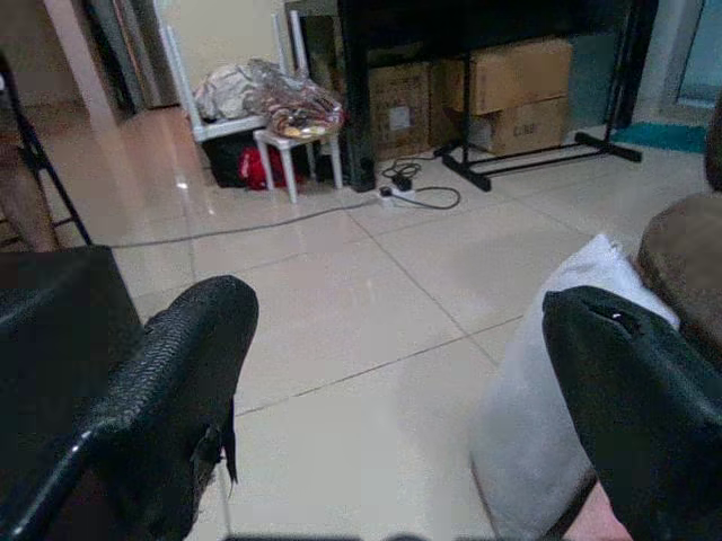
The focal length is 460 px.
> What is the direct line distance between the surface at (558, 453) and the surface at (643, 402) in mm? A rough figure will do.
~553 mm
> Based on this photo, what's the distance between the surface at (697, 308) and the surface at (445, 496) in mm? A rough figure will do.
About 446 mm, straight-line.
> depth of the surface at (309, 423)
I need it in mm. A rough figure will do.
Maybe 852 mm.
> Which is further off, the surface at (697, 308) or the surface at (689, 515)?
It's the surface at (697, 308).
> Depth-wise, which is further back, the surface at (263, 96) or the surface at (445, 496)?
The farther one is the surface at (263, 96).
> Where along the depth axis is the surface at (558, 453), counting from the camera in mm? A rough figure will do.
The depth is 551 mm.
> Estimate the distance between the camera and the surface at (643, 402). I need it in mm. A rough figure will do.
Approximately 69 mm.
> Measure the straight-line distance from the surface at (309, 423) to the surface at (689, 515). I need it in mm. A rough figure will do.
About 843 mm, straight-line.
